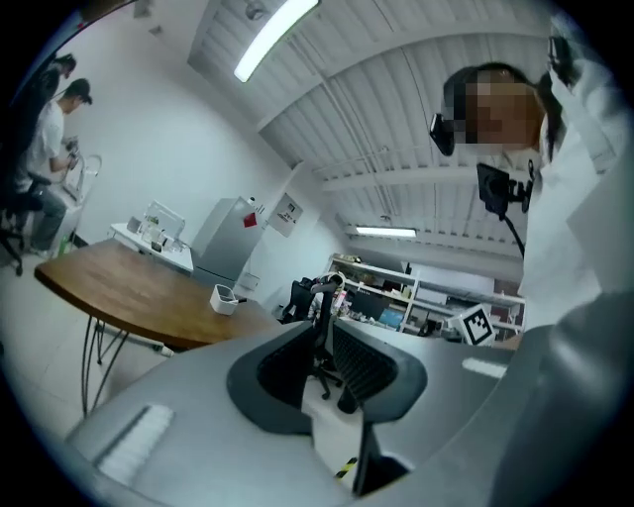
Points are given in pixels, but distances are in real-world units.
straight-line distance the spot at column 228, row 228 to the spot at column 391, row 172	222 cm
the spot at column 338, row 314 distance to camera	230 cm
camera depth of the spot at column 391, row 172	187 cm
Distance (the spot at column 252, row 301, the spot at column 287, row 292)	174 cm
the spot at column 252, row 301 distance from viewpoint	100 cm
the spot at column 287, row 292 distance to camera	269 cm
the spot at column 228, row 228 camera distance	140 cm
est. distance the spot at column 186, row 180 to the spot at column 228, row 312	186 cm
